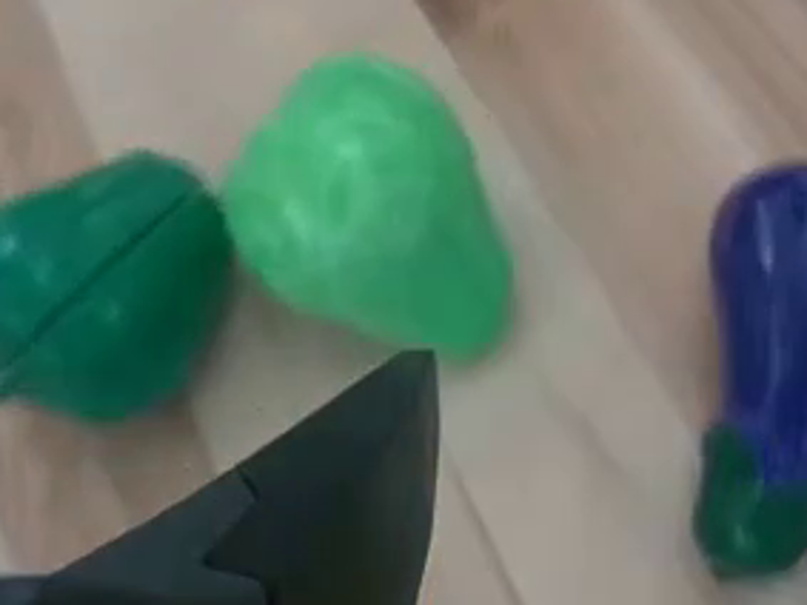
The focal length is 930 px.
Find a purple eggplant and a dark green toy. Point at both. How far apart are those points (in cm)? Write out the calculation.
Purple eggplant: at (799, 315), depth ≈ 15.4 cm
Dark green toy: at (84, 283), depth ≈ 16.9 cm
Offset in the image plane ≈ 12.7 cm
Depth offset = 16.9 - 15.4 = 1.5 cm
Total distance = √(offset in the image plane² + depth offset²) = √(12.7² + 1.5²) = 12.8 cm
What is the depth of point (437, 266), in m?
0.171
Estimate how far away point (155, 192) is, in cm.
18.6
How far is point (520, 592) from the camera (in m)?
0.172
